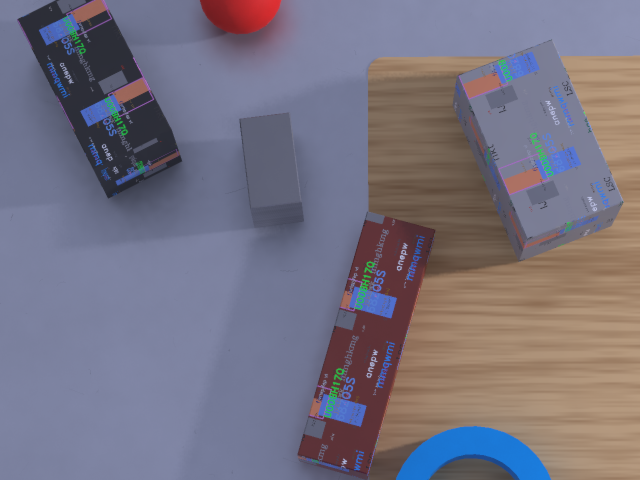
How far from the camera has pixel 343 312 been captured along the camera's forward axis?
1.424 m

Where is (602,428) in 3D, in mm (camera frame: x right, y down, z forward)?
(200, 133, 1440)

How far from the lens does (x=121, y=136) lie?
1.408 meters

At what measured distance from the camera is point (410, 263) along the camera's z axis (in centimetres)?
143.1

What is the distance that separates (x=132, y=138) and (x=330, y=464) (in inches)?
10.37

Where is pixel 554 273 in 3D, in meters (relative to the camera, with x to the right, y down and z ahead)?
(0.169, 0.024, 1.466)

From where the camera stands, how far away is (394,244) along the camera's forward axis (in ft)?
4.704

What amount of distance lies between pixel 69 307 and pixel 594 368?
0.379 metres

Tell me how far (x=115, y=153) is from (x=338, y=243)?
7.12 inches

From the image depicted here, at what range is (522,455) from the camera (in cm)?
141.3

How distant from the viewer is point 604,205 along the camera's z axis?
1400mm

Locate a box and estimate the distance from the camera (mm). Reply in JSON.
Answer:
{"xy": [366, 345], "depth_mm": 1418}

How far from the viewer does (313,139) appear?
4.899ft

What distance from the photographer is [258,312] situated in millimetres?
1465

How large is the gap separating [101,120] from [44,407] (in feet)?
0.695
